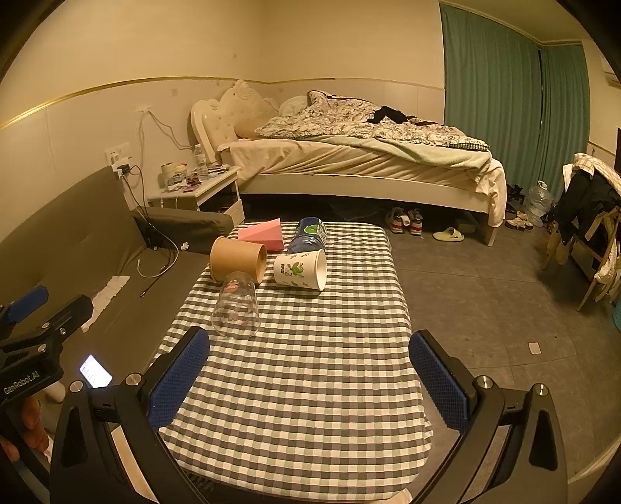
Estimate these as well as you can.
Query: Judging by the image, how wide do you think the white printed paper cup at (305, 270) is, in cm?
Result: About 5.7 cm.
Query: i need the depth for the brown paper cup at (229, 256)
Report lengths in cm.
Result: About 39.5 cm.
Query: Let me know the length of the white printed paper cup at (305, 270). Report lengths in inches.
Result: About 3.6 in.
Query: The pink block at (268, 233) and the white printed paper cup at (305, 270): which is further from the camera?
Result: The pink block.
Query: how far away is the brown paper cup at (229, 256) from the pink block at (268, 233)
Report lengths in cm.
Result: About 12.2 cm.
